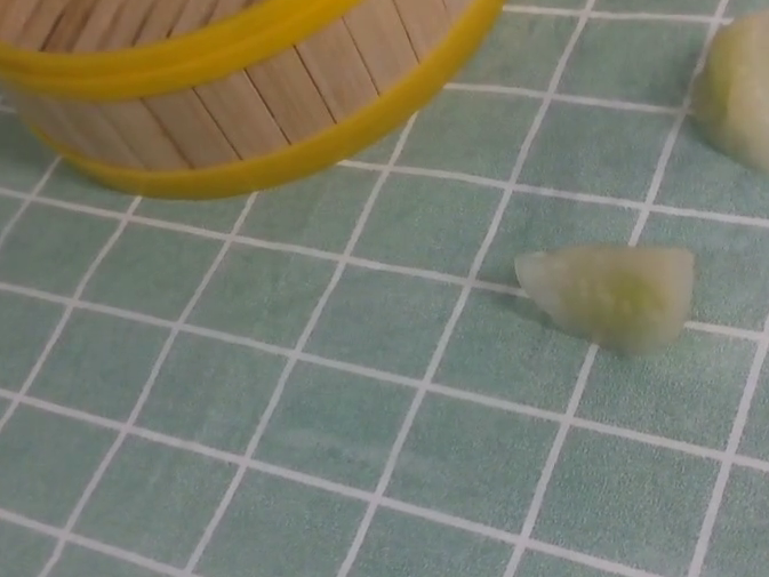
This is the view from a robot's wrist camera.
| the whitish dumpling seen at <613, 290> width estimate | 30 millimeters. |
